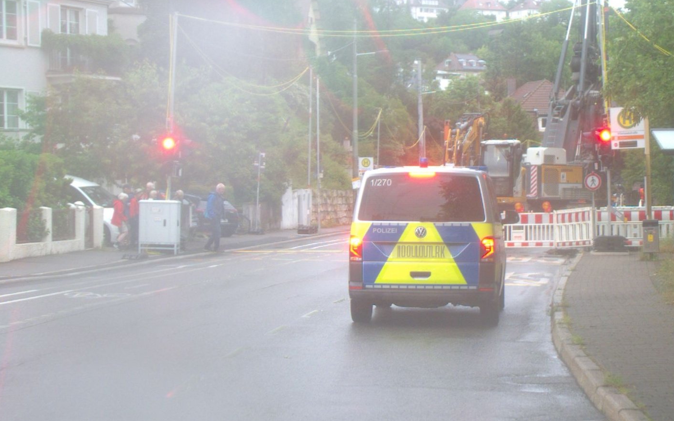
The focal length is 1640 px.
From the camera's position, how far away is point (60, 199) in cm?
3906

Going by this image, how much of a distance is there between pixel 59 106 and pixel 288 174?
1542 cm

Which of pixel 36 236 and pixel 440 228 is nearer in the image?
pixel 440 228

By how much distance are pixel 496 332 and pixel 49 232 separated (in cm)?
1990

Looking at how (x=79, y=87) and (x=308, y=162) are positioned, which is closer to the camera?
(x=79, y=87)

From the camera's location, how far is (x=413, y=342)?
17.7 metres

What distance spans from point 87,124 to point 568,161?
2846cm

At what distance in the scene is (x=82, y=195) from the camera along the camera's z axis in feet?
133

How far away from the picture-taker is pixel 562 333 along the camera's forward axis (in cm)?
1944

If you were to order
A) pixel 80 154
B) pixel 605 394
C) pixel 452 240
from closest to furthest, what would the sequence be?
1. pixel 605 394
2. pixel 452 240
3. pixel 80 154

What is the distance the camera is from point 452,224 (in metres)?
19.6

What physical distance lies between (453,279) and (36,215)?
1929cm

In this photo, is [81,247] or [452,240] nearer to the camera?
[452,240]

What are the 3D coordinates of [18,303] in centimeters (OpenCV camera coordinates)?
(-442, 128, 2272)

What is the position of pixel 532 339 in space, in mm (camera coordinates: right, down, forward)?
(2190, 1433, 18466)

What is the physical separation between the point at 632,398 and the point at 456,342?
6.00 meters

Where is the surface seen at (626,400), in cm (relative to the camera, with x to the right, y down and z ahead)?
(205, 134, 1168)

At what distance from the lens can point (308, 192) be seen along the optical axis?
66.7 m

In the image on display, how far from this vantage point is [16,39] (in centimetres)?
5472

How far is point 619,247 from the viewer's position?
3910cm

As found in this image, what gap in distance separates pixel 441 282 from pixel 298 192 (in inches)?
1772

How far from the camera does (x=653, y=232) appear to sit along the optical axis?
4089 centimetres

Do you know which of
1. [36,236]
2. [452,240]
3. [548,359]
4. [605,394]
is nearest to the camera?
[605,394]
